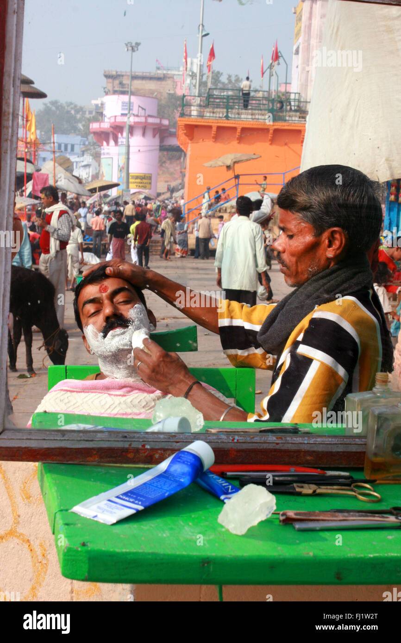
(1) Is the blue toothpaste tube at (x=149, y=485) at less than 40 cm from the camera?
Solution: no
